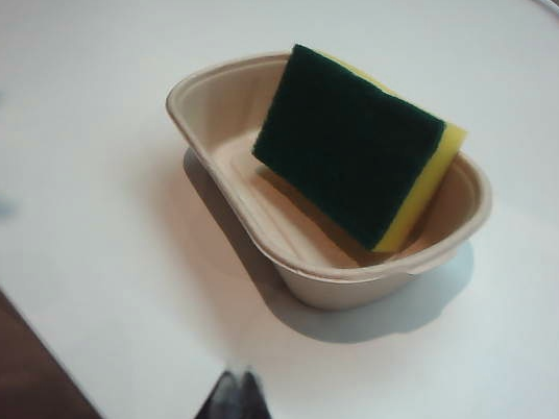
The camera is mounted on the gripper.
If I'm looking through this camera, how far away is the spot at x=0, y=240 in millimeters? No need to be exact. 265
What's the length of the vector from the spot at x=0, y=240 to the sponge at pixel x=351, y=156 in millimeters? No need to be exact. 198
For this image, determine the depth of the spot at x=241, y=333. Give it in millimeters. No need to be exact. 219
